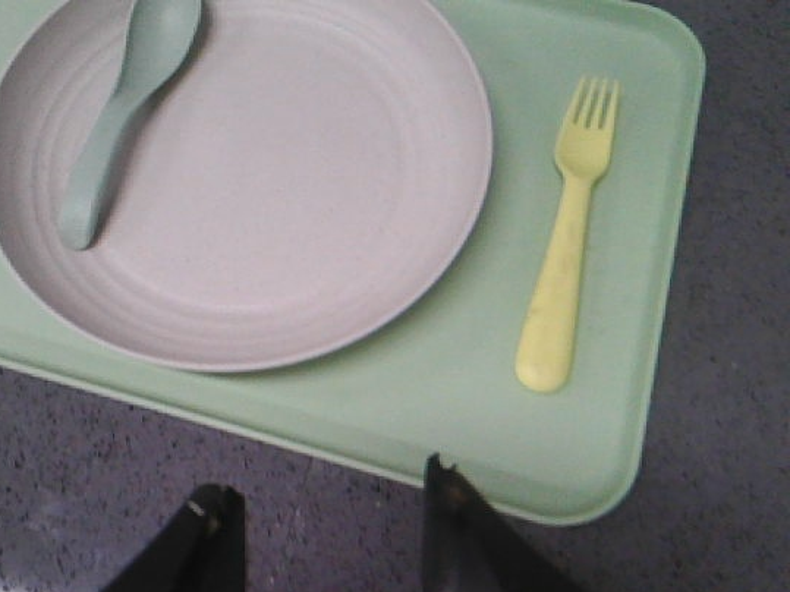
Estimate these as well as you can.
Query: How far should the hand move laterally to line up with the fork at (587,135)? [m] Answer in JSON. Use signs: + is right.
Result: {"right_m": 0.12}
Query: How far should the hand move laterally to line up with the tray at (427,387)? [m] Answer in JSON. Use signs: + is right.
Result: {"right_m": 0.04}
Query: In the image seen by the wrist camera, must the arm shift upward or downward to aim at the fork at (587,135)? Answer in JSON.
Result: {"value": "up"}
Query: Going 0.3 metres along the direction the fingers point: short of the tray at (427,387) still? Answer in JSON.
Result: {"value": false}
